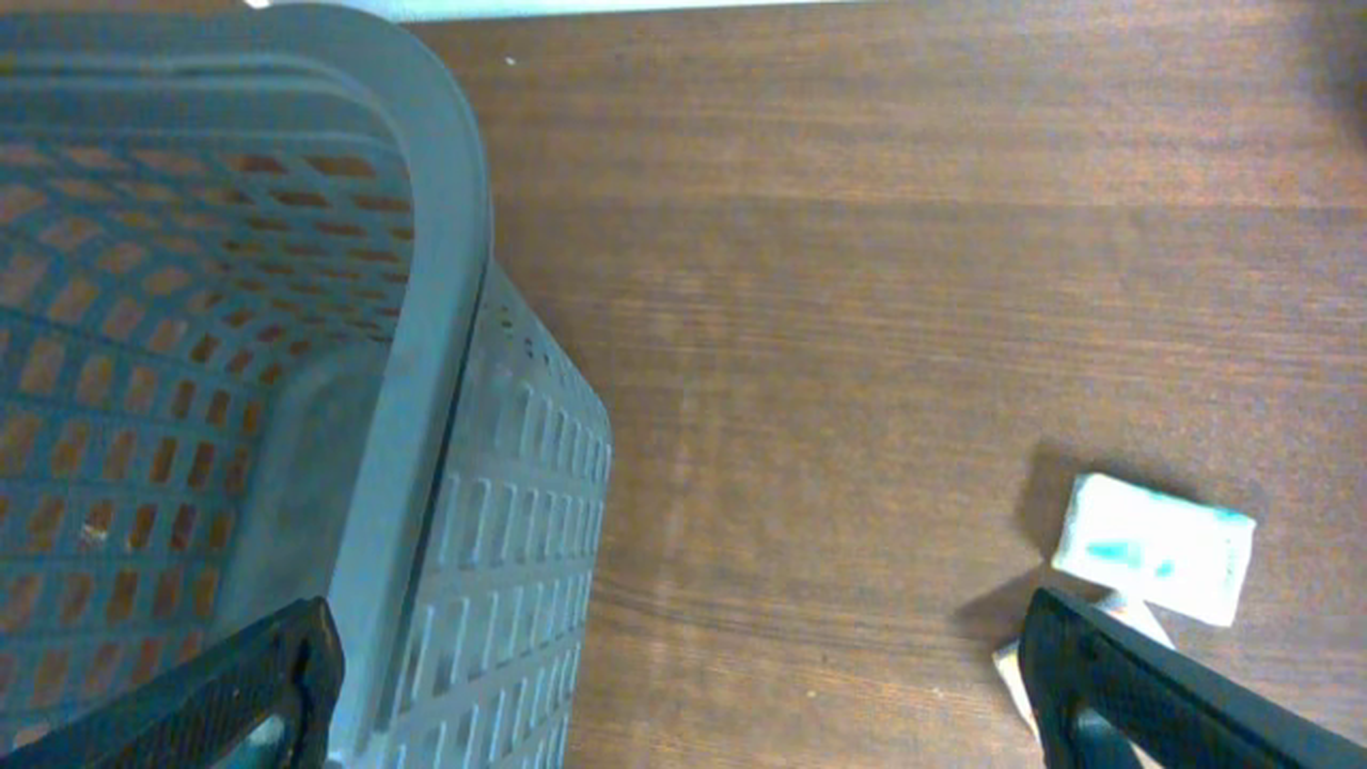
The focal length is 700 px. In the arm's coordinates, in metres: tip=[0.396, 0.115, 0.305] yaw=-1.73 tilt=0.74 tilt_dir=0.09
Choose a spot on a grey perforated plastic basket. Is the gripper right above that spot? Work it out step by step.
Grey perforated plastic basket: pixel (306, 417)
Going straight down, the gripper lands at: (800, 584)
Error right in the picture ≈ -0.316 m
Error up in the picture ≈ 0.100 m
Picture right, in the arm's axes = (cos(yaw), sin(yaw)) = (cos(-1.73), sin(-1.73)) = (-0.159, -0.987)
Picture up, in the arm's axes = (-sin(yaw), cos(yaw)) = (0.987, -0.159)
Move = error right * picture right + error up * picture up = -0.316 * (-0.159, -0.987) + 0.100 * (0.987, -0.159) = (0.149, 0.296) m
Target = tip + move = (0.396, 0.115) + (0.149, 0.296) = (0.545, 0.411) m
Distance to move = sqrt(0.149^2 + 0.296^2) = 0.331 m
Lined up (within 0.02 m)? 0.331 >= 0.02, so no
